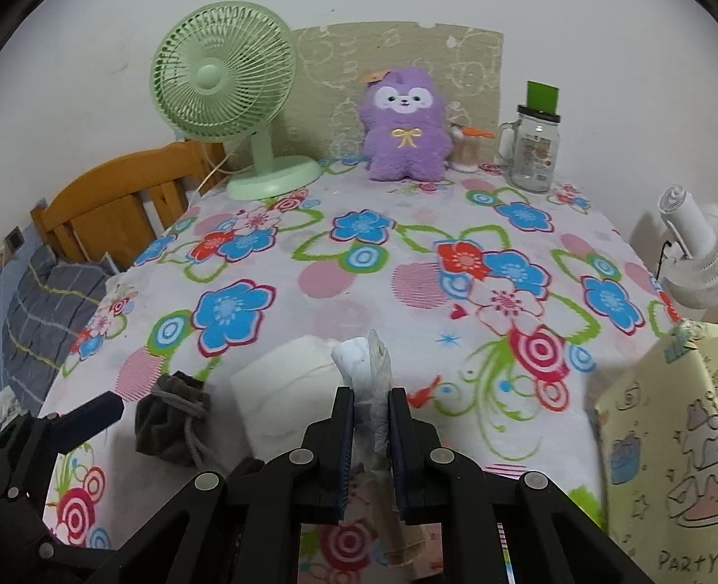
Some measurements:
Question: What depth would a depth sensor at the camera report for pixel <605, 279>? [mm]
Answer: approximately 255 millimetres

Question: camera to pixel <331, 172> distance pls
[mm]
Answer: approximately 503 millimetres

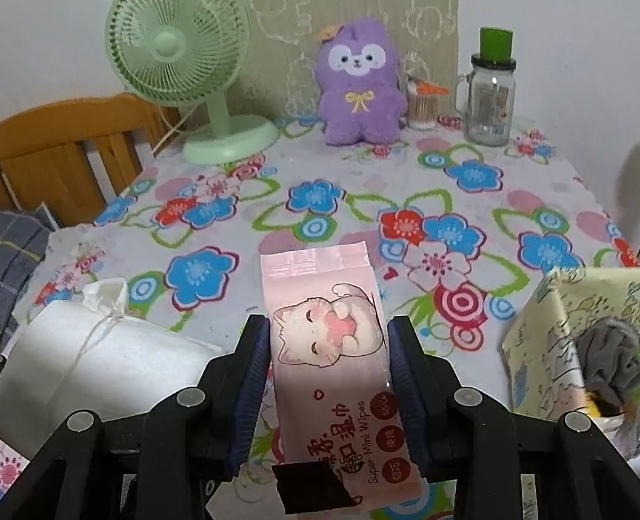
Question: What depth would a depth sensor at the camera report for pixel <488, 87>? [mm]
Answer: approximately 472 millimetres

Question: camera to pixel <457, 293> distance pls
[mm]
Answer: approximately 321 millimetres

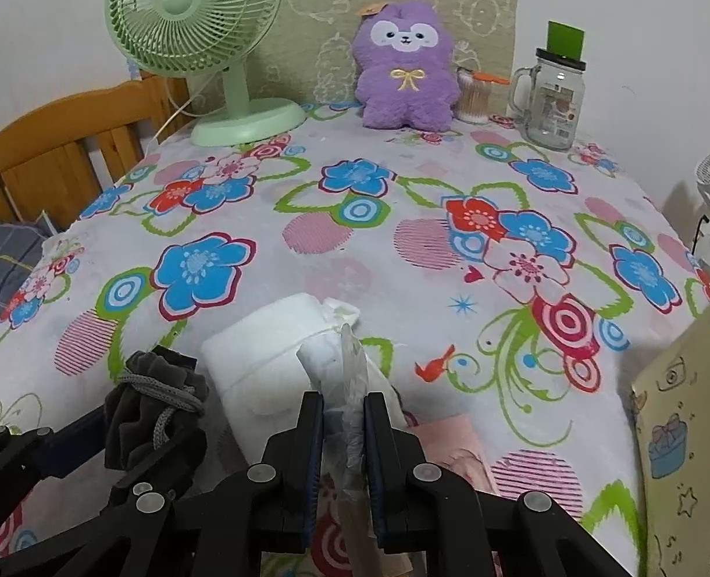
Question: What depth would a depth sensor at the camera report for pixel <254, 185>? [mm]
Answer: approximately 334 millimetres

Question: camera to pixel <296, 92> distance pls
[mm]
Answer: approximately 543 millimetres

